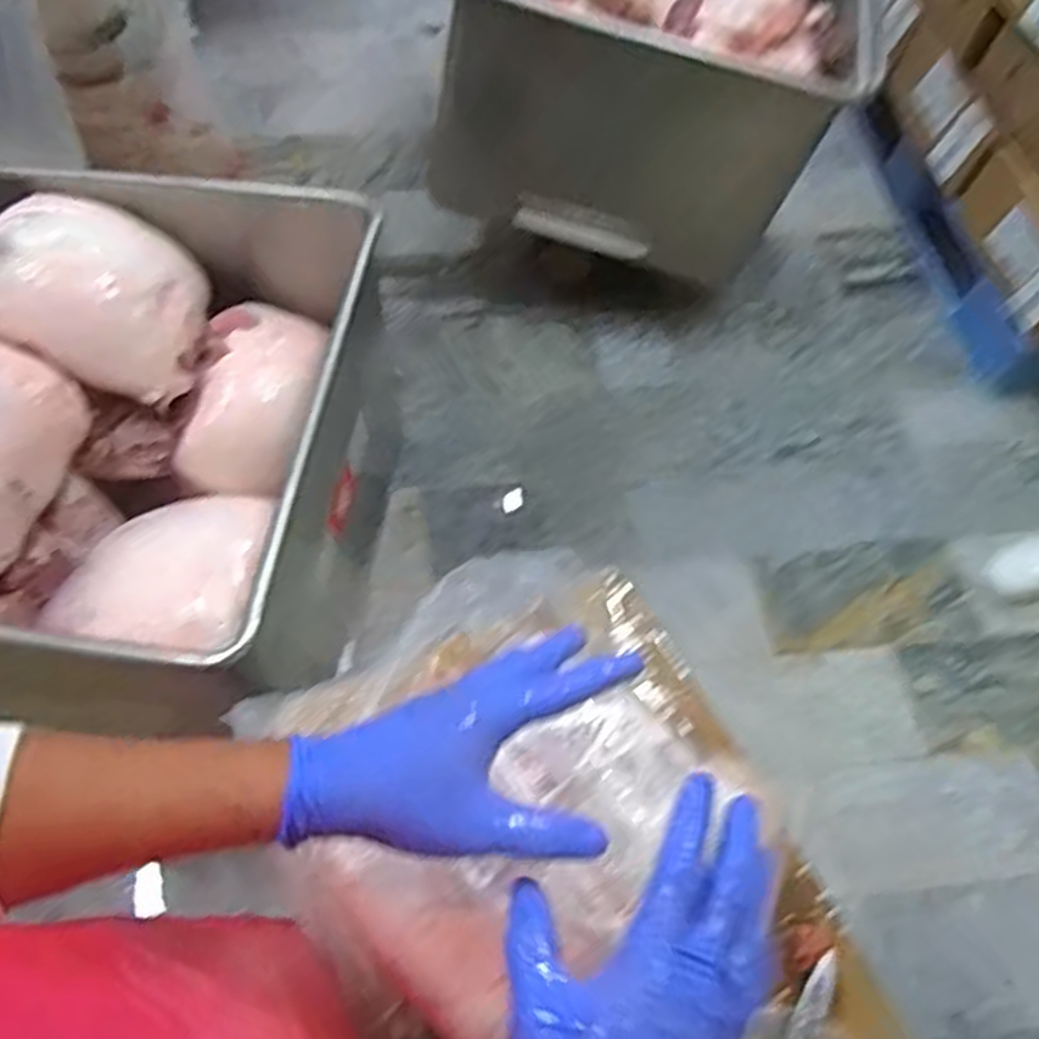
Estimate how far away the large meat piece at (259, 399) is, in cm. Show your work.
Edges: (273, 306), (217, 494)
Real size ≈ 27.2 cm
Apparent size = √((273 - 217)² + (494 - 306)²) = 196 px
Focal length ≈ 950 px
Distance from the camera = focal length × real size / apparent size = 950 × 27.2 / 196 = 131.8 cm
